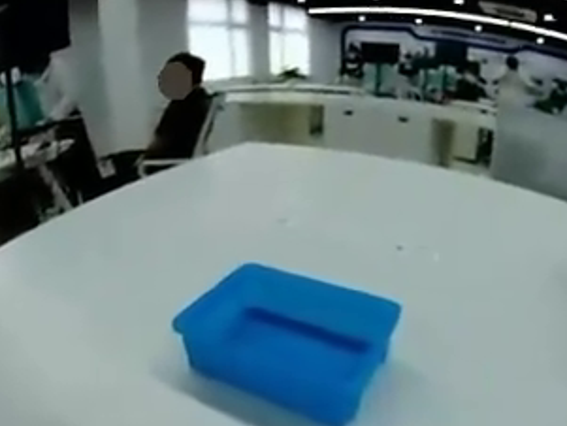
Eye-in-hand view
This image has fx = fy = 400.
Which is the closer of the two, the container at (289, 340) or the point at (55, 315)? Answer in a sentence.
Answer:
That's the container at (289, 340).
please estimate depth for the point at (477, 134)
Tell me briefly.
Answer:
13.8 feet.
Relative to the camera, is the point at (524, 168) nearer than the point at (251, 81)?
Answer:
yes
Who's closer to the camera, the point at (147, 32) or the point at (430, 12)? Answer in a sentence.
Answer:
The closer one is the point at (147, 32).
